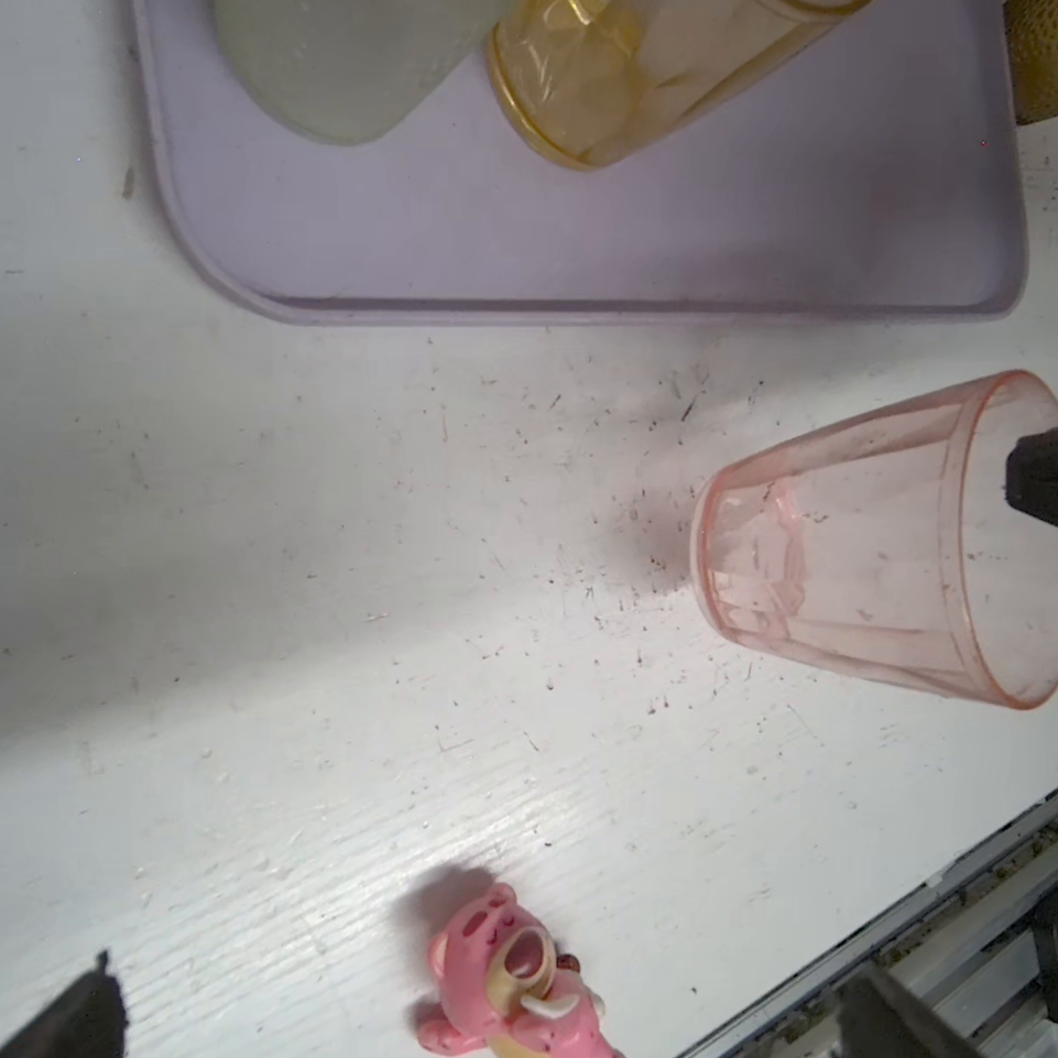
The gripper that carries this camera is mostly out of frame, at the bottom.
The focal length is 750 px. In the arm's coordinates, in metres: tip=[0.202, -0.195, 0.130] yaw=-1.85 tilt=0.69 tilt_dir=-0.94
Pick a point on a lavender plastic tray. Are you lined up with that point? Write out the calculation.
Lavender plastic tray: at (685, 226)
Going straight down, the gripper lands at: (268, 811)
Gap right in the picture ≈ 0.142 m
Gap up in the picture ≈ 0.182 m
Picture right, in the arm's axes = (cos(yaw), sin(yaw)) = (cos(-1.85), sin(-1.85)) = (-0.276, -0.961)
Picture up, in the arm's axes = (-sin(yaw), cos(yaw)) = (0.961, -0.276)
Move = gap right × picture right + gap up × picture up = 0.142 × (-0.276, -0.961) + 0.182 × (0.961, -0.276) = (0.136, -0.187) m
Goal = tip + move = (0.202, -0.195) + (0.136, -0.187) = (0.338, -0.382) m
Distance to move = √(0.136² + (-0.187)²) = 0.231 m
Lined up (within 0.02 m)? 0.231 ≥ 0.02, so no
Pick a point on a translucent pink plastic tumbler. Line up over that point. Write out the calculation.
Translucent pink plastic tumbler: at (881, 545)
Going straight down, the gripper lands at: (268, 811)
Gap right in the picture ≈ 0.119 m
Gap up in the picture ≈ 0.064 m
Picture right, in the arm's axes = (cos(yaw), sin(yaw)) = (cos(-1.85), sin(-1.85)) = (-0.276, -0.961)
Picture up, in the arm's axes = (-sin(yaw), cos(yaw)) = (0.961, -0.276)
Move = gap right × picture right + gap up × picture up = 0.119 × (-0.276, -0.961) + 0.064 × (0.961, -0.276) = (0.029, -0.132) m
Goal = tip + move = (0.202, -0.195) + (0.029, -0.132) = (0.231, -0.327) m
Distance to move = √(0.029² + (-0.132)²) = 0.135 m
Already lined up (within 0.02 m)? 0.135 ≥ 0.02, so no
